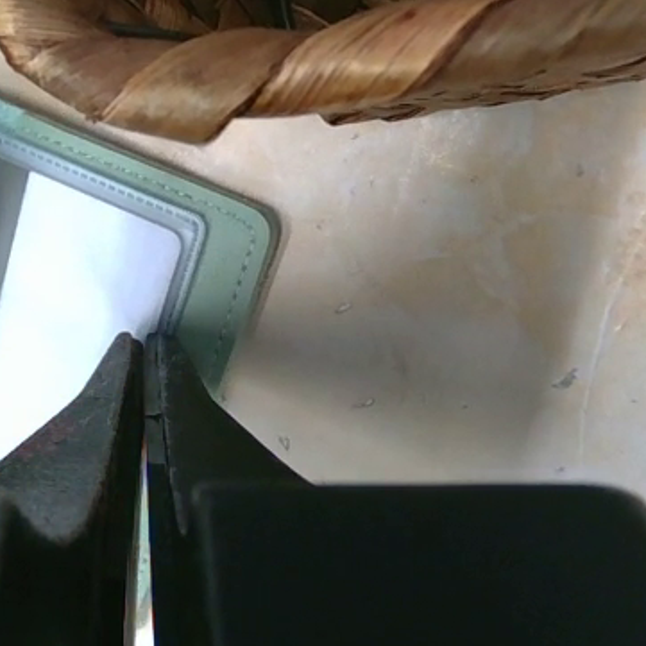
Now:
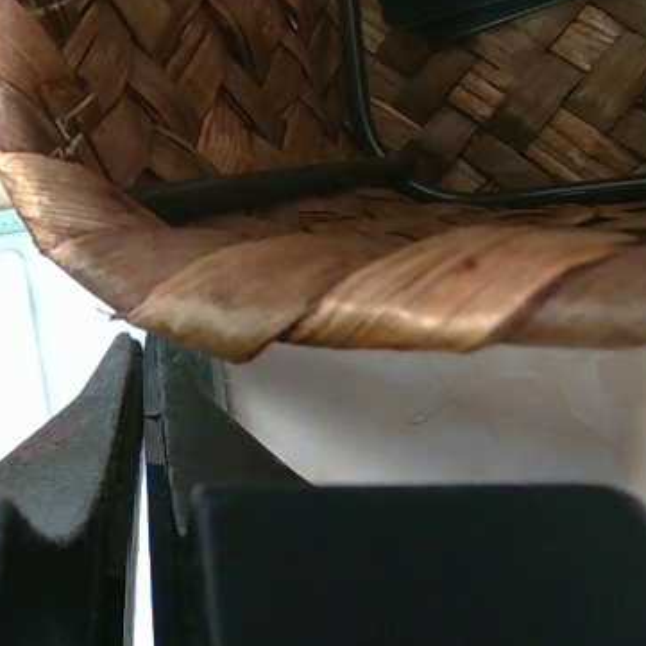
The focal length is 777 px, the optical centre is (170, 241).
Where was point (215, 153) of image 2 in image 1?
[160, 18]
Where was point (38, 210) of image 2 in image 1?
[13, 26]
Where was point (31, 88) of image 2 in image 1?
out of view
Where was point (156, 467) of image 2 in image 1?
on the gripper
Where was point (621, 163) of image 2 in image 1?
hidden
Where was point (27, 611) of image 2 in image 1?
on the gripper
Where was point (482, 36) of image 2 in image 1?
out of view
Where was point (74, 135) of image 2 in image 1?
out of view
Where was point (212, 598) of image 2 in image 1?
on the gripper
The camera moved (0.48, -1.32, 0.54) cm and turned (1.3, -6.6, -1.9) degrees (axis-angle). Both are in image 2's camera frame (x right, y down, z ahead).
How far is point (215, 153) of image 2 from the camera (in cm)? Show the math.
In image 1: (160, 18)
Lens distortion: small
With the camera's turn undone = (160, 18) rotated by (-1.3, 6.6, 1.9) degrees = (257, 37)
Shift in y = 37 - 153 = -116 px
Pixels from centre = 37 - 241 = -204 px
Depth = (focal length * move down - pixels from centre * move ahead) / shift = (777 * (-1.32) - (-204) * 0.54) / (-116) = (-1025.64 - (-110.16)) / (-116) = -915.48 / (-116) = 7.9 cm
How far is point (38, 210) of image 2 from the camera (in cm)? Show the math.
In image 1: (13, 26)
Lens distortion: small
With the camera's turn undone = (13, 26) rotated by (-1.3, 6.6, 1.9) degrees = (112, 45)
Shift in y = 45 - 210 = -165 px
Pixels from centre = 45 - 241 = -196 px
Depth = (focal length * move down - pixels from centre * move ahead) / shift = (777 * (-1.32) - (-196) * 0.54) / (-165) = (-1025.64 - (-105.84)) / (-165) = -919.8 / (-165) = 5.6 cm
